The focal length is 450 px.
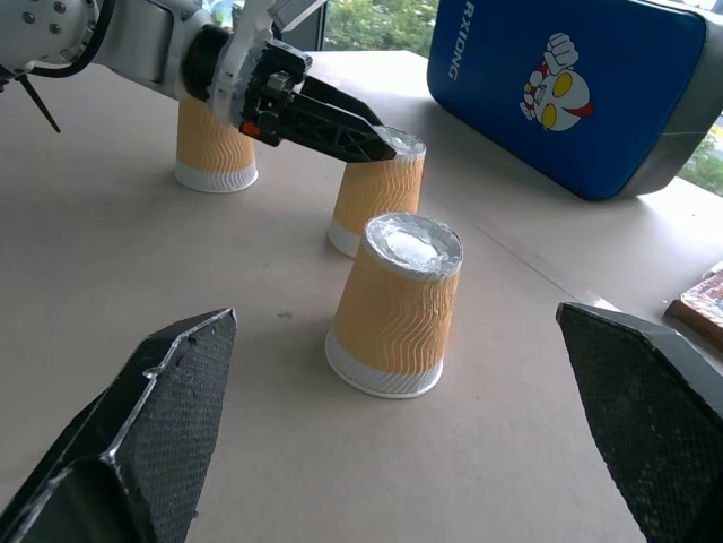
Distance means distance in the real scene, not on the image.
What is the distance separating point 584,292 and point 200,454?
0.34m

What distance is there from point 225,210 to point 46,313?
6.01 inches

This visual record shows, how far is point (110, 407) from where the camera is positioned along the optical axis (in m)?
0.06

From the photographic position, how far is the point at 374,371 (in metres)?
0.25

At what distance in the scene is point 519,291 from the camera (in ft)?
1.11

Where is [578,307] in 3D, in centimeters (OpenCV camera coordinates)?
(4.8, 0.7, 9.4)

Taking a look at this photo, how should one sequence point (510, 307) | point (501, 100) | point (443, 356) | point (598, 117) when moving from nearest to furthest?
point (443, 356), point (510, 307), point (598, 117), point (501, 100)

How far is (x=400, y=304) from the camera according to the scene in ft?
0.74

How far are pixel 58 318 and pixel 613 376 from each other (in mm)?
282

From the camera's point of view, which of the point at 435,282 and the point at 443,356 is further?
the point at 443,356

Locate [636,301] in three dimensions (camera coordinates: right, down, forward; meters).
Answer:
(0.221, 0.023, 0.344)

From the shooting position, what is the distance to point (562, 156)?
19.86 inches

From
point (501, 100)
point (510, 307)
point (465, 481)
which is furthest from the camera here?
point (501, 100)

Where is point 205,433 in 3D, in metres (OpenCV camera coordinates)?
(-0.028, 0.030, 0.082)

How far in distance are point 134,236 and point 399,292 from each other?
214mm

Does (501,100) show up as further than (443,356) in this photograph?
Yes

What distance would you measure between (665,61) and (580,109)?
86 millimetres

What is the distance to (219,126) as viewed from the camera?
0.36m

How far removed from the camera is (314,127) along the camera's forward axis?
0.948ft

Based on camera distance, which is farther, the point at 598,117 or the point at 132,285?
the point at 598,117

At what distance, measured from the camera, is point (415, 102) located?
66.5cm

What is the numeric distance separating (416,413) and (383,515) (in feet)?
0.19

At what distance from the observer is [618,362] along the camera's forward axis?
0.08 meters
